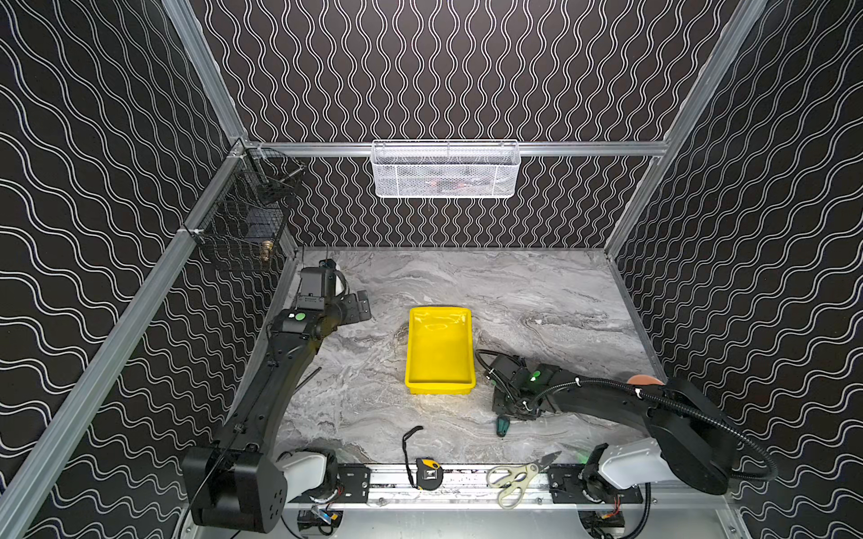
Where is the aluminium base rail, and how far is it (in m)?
(520, 484), 0.755 m
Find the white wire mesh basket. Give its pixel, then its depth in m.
(460, 166), 0.612 m
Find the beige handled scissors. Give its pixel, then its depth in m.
(511, 481), 0.759 m
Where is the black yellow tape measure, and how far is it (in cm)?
(429, 472), 74.7 cm
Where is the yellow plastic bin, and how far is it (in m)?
(440, 355), 0.971 m
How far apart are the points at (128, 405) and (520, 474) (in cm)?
79.2
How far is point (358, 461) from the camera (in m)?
0.798
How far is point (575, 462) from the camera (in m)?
0.798
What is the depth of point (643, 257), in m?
1.083
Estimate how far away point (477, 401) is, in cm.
88.1
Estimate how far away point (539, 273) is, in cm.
117.3
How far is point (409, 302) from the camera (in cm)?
108.4
